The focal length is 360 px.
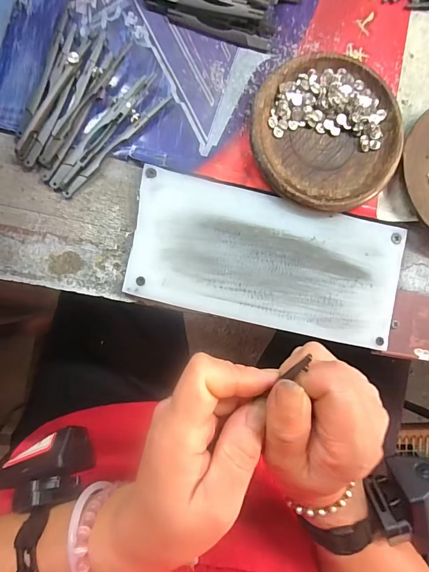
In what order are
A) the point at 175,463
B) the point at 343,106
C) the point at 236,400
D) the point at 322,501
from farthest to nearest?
the point at 343,106 > the point at 322,501 > the point at 236,400 > the point at 175,463

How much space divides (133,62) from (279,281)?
0.630ft

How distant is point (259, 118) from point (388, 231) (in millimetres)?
129

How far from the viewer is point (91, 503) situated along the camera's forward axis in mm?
227

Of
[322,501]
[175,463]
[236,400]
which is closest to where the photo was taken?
[175,463]

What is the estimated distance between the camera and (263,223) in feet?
0.86

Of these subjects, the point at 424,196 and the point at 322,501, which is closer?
the point at 322,501

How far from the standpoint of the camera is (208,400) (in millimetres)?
173

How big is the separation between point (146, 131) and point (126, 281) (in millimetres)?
109

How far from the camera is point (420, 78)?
0.950ft

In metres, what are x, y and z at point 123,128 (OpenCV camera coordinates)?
(-0.065, -0.112, 0.256)

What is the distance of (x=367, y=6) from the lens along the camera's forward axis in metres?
0.29

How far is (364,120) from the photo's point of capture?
0.27 metres

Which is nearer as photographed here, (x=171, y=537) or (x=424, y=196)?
(x=171, y=537)

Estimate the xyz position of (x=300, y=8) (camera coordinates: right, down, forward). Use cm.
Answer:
(6.7, -21.6, 28.2)

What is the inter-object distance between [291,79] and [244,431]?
0.796ft

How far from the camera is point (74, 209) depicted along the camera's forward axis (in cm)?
25.5

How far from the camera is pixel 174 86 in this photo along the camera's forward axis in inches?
10.49

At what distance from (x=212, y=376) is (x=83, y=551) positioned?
0.14 metres

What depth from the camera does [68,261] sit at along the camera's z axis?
0.832ft

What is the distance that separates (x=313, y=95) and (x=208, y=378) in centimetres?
21.8

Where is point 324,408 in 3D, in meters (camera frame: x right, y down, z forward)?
(0.053, 0.059, 0.175)

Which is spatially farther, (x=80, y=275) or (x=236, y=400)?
(x=80, y=275)
